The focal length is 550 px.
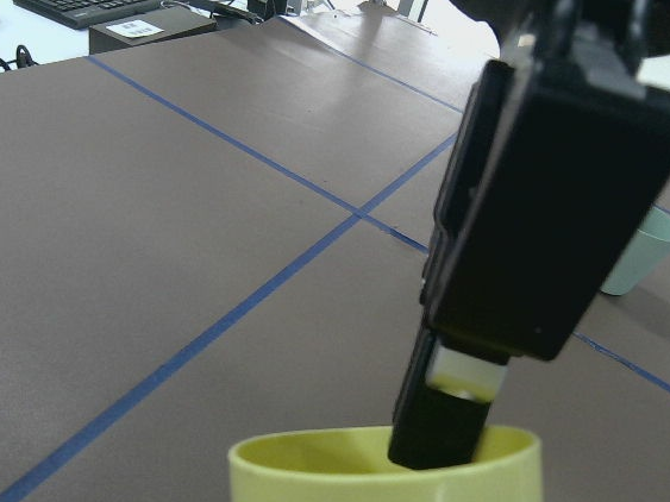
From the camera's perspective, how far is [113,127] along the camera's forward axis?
56.9 cm

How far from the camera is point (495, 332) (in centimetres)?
12.3

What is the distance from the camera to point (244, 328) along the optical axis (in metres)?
0.41

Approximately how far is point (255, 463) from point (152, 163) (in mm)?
456

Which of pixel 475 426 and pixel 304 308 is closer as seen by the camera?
pixel 475 426

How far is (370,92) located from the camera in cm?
83.5

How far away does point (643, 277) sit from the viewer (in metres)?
0.56

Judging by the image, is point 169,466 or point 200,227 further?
point 200,227

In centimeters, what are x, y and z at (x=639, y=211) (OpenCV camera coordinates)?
(5.6, -0.7, 10.1)

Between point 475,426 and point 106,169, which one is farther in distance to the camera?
point 106,169

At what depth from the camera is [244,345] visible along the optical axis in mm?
393

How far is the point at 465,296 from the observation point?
0.396 ft

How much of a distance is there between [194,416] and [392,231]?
29.0 centimetres

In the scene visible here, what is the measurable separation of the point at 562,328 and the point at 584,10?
2.70 inches

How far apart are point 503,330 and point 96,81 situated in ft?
2.08

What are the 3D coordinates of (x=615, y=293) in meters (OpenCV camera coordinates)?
(0.293, 0.044, 0.572)

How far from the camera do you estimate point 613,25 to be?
0.12 meters

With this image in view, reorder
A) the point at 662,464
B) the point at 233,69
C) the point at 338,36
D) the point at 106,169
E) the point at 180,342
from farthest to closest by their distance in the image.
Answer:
the point at 338,36 → the point at 233,69 → the point at 106,169 → the point at 662,464 → the point at 180,342

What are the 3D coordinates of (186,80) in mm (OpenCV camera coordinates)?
(-186, -214, 698)

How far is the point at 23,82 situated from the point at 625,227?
0.64 meters

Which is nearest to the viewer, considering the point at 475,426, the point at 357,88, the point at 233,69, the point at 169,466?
the point at 475,426

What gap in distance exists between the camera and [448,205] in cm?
13.0

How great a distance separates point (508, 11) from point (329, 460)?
0.436ft
